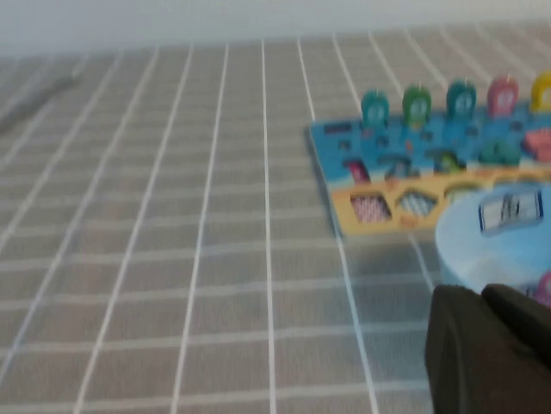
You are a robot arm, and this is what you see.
> Is the distance from the camera to the board seen at <430, 159> greater than the distance to the blue bowl seen at <483, 245>?
yes
> Relative to the camera, is pixel <42, 202> farther off than pixel <281, 265>?
yes
> distance from the blue bowl seen at <483, 245> to the board seen at <430, 159>? (in cm)
around 12.6 cm
> Order pixel <58, 334> and pixel <421, 120> by distance to the camera: which is closest?
pixel <58, 334>
> For pixel <331, 143> and pixel <60, 314>, which is farther from the camera?
pixel <331, 143>
> Pixel <428, 127> is how far from the camera? (in cm)
around 47.9 cm
